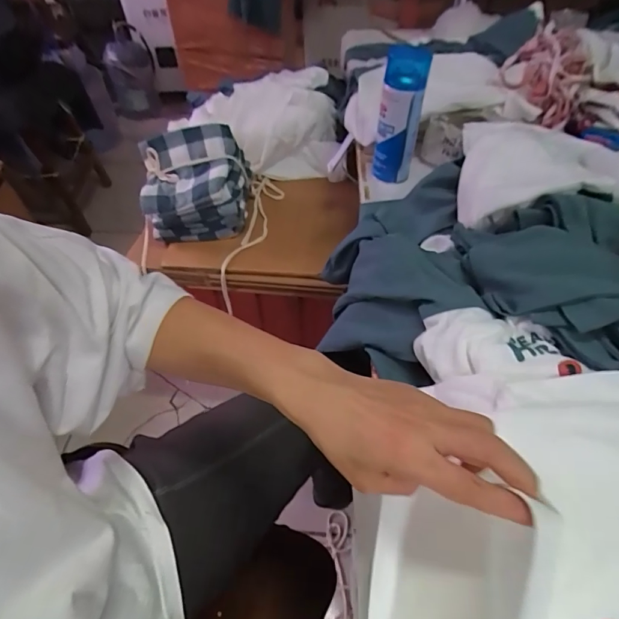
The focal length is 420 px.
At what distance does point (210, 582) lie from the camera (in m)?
0.441

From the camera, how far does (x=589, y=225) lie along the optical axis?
434mm

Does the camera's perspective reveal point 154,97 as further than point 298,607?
Yes

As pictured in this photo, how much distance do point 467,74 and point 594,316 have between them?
1.999 ft

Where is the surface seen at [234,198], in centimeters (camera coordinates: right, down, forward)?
(-15.0, -22.4, 83.4)

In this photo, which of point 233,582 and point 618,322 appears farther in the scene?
point 233,582

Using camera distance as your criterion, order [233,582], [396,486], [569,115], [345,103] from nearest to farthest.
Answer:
[396,486] < [233,582] < [569,115] < [345,103]

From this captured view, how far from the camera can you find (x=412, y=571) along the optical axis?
12.18 inches

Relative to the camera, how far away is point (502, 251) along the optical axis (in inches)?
17.59

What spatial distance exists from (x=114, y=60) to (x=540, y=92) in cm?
217.8

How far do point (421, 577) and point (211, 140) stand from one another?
828 millimetres

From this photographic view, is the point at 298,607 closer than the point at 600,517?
No

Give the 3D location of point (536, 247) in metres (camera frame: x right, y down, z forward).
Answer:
(0.233, -0.064, 0.426)

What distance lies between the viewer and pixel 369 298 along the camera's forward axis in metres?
0.494

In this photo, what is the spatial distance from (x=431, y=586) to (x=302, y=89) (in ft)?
3.512

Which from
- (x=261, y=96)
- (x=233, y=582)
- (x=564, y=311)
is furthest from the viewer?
(x=261, y=96)

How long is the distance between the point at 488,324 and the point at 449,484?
0.678 ft

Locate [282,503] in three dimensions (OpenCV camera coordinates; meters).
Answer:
(-0.033, 0.242, 0.519)

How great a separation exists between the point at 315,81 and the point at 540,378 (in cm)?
100.3

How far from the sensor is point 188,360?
32.8cm

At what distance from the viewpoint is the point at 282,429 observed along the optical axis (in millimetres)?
490

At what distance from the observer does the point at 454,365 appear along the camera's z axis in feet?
1.306

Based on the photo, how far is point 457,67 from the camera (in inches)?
31.46
